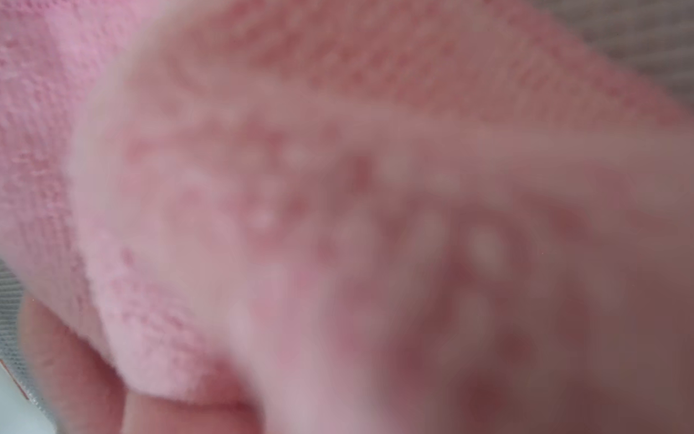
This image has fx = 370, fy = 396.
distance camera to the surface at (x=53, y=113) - 2.4 inches
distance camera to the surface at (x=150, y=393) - 2.5 inches
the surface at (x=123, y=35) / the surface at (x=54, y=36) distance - 0.5 inches
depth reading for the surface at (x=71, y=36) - 2.3 inches
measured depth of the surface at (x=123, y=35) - 2.3 inches
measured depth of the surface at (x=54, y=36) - 2.3 inches
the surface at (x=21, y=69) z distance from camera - 2.3 inches
